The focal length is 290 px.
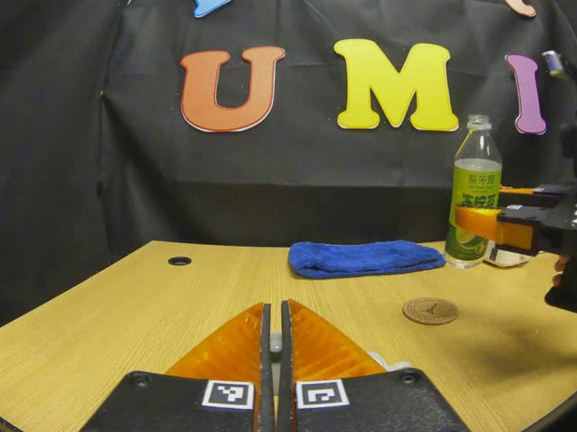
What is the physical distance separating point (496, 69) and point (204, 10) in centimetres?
97.8

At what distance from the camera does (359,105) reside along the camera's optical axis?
67.3 cm

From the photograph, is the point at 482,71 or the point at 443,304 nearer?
the point at 443,304

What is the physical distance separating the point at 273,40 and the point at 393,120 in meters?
0.44

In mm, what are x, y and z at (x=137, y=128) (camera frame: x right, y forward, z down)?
(-450, 727, -288)

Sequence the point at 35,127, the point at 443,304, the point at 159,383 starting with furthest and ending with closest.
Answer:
the point at 35,127, the point at 443,304, the point at 159,383

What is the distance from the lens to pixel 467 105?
623 mm

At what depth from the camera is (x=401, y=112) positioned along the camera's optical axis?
0.66 metres

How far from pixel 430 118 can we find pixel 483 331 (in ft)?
1.97

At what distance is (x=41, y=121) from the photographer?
0.52 metres

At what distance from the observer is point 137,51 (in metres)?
0.69

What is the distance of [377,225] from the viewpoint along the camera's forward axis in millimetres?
722

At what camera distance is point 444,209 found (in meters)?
0.69

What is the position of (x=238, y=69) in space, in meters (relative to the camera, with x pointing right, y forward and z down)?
(-0.141, 0.707, -0.477)

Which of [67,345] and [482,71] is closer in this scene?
[67,345]

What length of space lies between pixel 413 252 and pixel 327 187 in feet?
0.91

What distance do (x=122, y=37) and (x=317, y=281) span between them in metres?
1.05

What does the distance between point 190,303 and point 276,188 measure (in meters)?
0.40

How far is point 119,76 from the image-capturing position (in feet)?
2.28

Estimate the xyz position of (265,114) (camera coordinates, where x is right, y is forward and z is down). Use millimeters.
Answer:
(-60, 709, -305)

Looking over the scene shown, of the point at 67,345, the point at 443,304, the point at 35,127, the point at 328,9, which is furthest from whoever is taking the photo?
the point at 328,9

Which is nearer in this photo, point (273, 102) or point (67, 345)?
point (67, 345)

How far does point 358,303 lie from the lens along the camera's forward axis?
1.446 ft
